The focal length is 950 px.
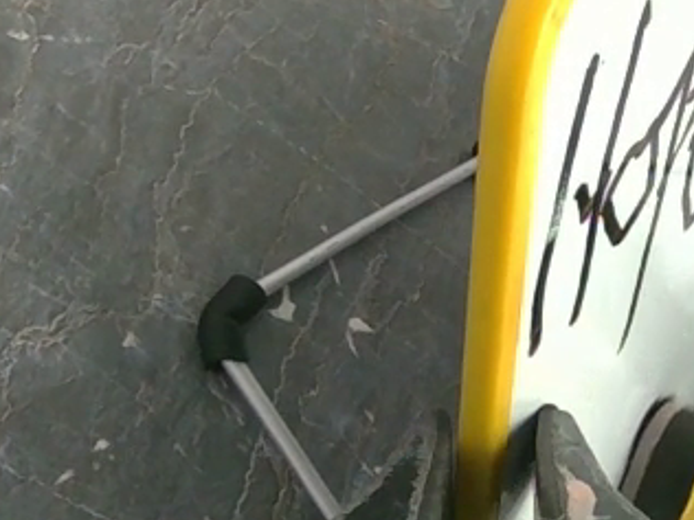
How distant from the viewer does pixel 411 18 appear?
1.132 ft

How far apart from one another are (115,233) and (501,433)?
0.139 m

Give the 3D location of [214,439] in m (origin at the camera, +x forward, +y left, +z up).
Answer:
(0.234, 0.031, -0.044)

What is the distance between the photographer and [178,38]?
0.275 metres

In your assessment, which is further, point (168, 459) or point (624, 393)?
point (168, 459)

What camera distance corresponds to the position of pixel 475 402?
0.407 ft

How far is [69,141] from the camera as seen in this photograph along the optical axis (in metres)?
0.242

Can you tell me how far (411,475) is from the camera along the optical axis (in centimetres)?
11.3

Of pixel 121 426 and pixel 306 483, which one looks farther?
pixel 306 483

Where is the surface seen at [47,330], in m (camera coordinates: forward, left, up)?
(0.221, 0.064, -0.016)

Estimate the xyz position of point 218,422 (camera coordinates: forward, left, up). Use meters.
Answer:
(0.237, 0.030, -0.040)

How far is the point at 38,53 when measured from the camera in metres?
0.247

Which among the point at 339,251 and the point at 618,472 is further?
the point at 339,251

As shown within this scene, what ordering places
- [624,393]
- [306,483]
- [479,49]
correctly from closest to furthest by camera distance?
[624,393] < [306,483] < [479,49]

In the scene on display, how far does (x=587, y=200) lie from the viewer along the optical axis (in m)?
0.131

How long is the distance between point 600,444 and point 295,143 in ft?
0.483

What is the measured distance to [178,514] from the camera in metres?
0.222

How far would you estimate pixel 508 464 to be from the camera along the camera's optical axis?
0.432 feet

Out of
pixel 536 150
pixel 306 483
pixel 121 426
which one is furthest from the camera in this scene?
pixel 306 483

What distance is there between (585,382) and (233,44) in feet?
0.564

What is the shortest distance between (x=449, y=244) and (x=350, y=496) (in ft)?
0.318

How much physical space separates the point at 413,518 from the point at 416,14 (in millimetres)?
274
